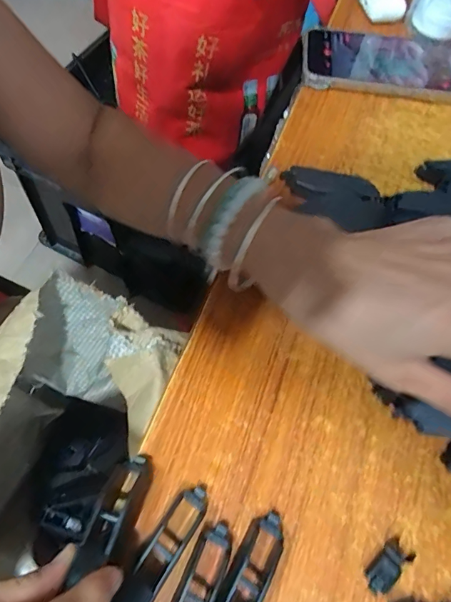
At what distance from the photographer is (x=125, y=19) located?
52.5 centimetres

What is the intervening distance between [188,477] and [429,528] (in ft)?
0.44

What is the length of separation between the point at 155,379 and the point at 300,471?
0.13 metres

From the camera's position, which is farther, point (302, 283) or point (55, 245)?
point (55, 245)

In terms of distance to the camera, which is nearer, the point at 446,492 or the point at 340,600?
the point at 340,600

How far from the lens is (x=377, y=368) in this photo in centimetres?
19.5

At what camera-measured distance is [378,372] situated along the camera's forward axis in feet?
0.64

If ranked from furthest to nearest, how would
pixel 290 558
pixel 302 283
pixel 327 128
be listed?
pixel 327 128
pixel 290 558
pixel 302 283

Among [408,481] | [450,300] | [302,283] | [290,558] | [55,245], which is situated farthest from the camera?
[55,245]

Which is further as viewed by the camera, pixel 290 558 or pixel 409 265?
pixel 290 558

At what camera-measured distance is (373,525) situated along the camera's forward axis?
233 millimetres

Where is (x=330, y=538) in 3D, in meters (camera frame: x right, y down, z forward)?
(0.055, 0.126, 0.227)

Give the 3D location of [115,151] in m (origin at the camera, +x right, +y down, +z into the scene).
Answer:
(-0.074, -0.100, 0.269)

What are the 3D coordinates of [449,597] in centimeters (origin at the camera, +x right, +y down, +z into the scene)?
(11.3, 15.1, 22.4)

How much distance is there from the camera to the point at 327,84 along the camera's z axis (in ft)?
1.25

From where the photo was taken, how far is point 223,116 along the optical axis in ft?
2.06

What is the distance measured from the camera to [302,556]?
22.1cm

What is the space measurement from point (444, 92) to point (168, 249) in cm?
47.1

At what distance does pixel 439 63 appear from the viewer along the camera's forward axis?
0.42 meters

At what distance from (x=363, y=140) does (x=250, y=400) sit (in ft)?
0.82

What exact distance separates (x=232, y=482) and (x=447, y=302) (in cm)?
14.4

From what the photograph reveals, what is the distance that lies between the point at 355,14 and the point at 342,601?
0.53 meters

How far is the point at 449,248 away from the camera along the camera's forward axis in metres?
0.19
